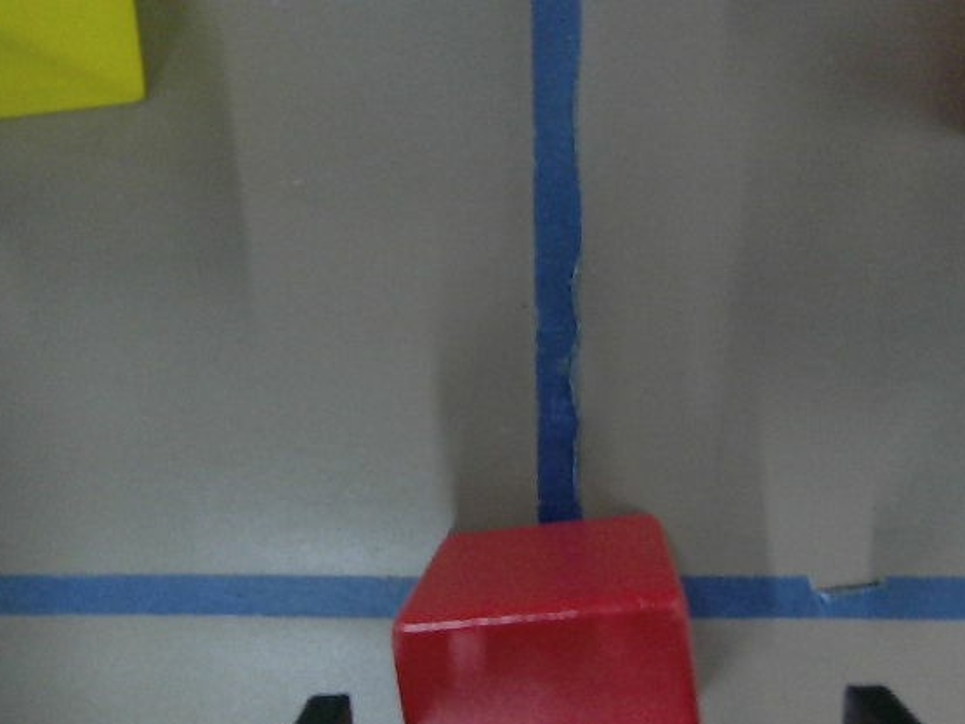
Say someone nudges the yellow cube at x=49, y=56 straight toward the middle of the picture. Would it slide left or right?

Right.

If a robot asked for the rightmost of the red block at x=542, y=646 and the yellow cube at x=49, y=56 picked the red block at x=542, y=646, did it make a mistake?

No.

